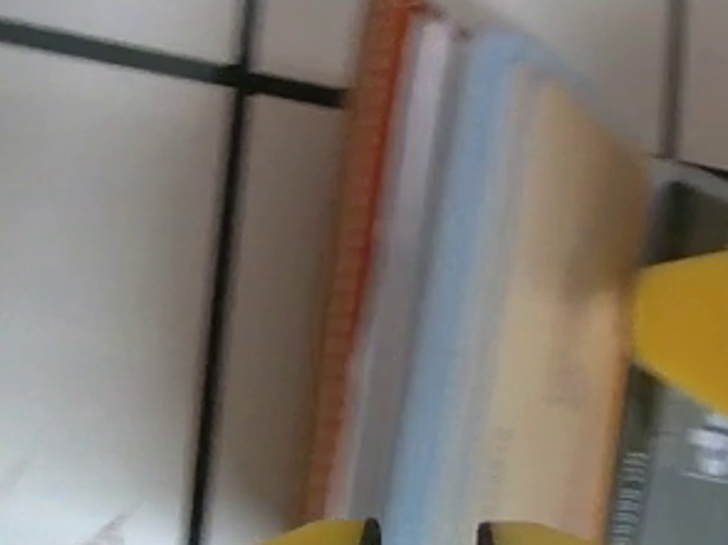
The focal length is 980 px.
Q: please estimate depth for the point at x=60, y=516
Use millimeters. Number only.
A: 154
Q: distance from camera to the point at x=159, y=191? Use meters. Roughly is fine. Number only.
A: 0.16
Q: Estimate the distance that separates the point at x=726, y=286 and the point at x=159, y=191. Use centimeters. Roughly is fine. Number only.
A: 9
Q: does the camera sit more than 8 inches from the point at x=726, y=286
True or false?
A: False
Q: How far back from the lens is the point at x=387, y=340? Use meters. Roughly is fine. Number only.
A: 0.14
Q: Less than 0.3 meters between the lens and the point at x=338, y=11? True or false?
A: True
